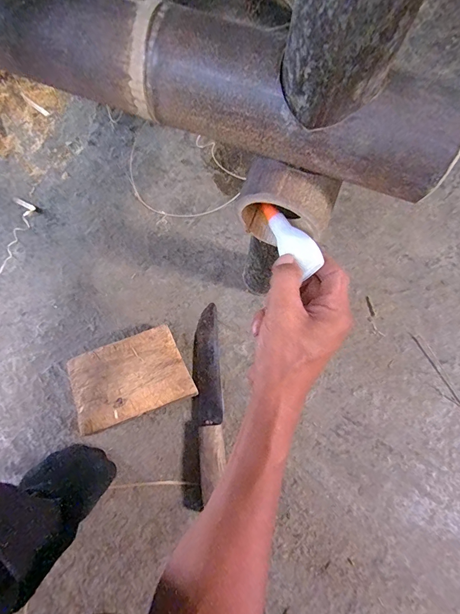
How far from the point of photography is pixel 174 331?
1.843 feet

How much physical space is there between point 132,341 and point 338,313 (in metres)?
0.330

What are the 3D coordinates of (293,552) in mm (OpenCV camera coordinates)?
(90, 346, 480)

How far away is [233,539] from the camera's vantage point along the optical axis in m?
0.258

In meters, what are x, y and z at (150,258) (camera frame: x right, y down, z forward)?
(-0.135, -0.081, 0.597)

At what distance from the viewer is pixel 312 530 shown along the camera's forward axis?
1.597 feet

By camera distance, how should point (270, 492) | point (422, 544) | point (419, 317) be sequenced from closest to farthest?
point (270, 492) → point (422, 544) → point (419, 317)

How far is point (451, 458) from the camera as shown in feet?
1.681

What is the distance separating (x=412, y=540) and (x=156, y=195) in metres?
0.669

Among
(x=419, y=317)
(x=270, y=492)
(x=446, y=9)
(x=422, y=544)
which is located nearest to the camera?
(x=270, y=492)

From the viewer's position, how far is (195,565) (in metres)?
0.262

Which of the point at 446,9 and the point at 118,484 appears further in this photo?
the point at 446,9

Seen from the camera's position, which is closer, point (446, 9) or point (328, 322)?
point (328, 322)

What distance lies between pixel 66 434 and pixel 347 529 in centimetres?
43.0

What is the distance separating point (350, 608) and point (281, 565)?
0.342 ft

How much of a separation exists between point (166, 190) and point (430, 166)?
481 mm

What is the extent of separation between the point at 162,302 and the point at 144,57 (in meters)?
0.372

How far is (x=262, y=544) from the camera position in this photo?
0.847 ft

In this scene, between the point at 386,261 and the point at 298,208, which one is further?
the point at 386,261

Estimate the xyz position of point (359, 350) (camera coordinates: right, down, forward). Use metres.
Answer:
(0.206, 0.070, 0.559)

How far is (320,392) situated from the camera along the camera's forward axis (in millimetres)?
541

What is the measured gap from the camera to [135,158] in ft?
2.125

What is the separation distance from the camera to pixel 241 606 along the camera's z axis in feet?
0.804
